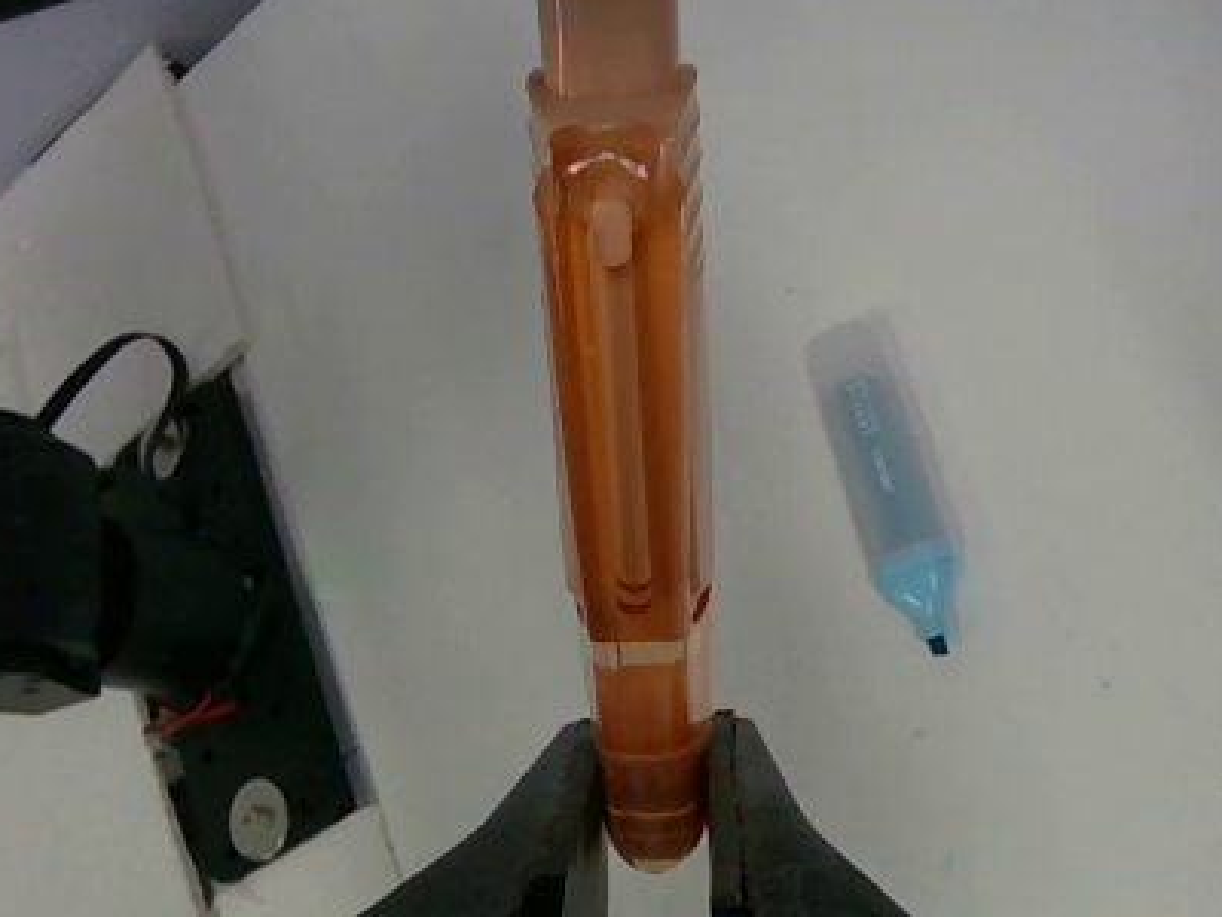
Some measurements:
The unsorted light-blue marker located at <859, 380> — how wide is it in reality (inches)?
about 1 inch
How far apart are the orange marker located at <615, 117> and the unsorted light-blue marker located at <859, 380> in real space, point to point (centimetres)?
about 27 centimetres
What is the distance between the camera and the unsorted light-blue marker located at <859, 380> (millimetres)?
about 353 millimetres
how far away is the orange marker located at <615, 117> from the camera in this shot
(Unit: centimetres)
about 9 centimetres
